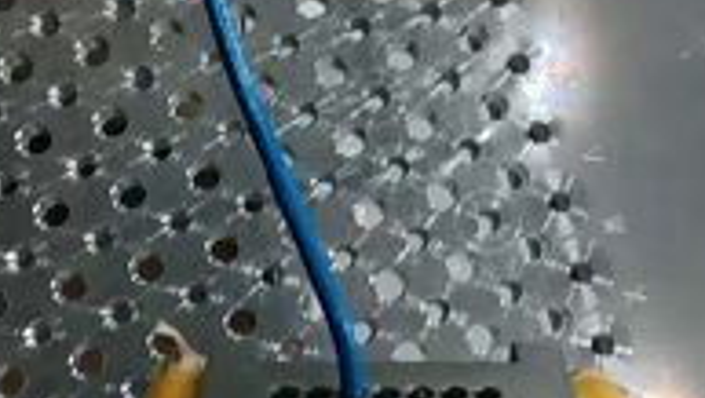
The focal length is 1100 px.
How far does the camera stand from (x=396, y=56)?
29.9cm

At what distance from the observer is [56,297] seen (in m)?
0.28

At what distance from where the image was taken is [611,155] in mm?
297

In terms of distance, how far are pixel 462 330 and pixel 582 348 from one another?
0.106 feet

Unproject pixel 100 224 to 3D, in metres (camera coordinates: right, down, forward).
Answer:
(-0.065, 0.007, 0.285)

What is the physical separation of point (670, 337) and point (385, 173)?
0.286ft

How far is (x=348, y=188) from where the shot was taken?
291mm

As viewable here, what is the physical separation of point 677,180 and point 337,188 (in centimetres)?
9.2

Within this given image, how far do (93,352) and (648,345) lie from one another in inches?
5.69

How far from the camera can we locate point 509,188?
0.963 ft

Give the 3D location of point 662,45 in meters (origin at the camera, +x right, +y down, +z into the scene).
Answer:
(0.086, -0.042, 0.303)

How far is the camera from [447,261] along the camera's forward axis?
28.9 centimetres

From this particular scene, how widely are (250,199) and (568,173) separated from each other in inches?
3.37

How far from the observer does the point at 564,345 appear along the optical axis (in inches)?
11.28

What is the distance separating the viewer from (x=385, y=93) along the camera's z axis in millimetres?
297

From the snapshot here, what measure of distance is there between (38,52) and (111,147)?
32 millimetres

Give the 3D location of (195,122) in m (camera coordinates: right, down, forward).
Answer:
(-0.041, -0.020, 0.292)

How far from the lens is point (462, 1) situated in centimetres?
30.3
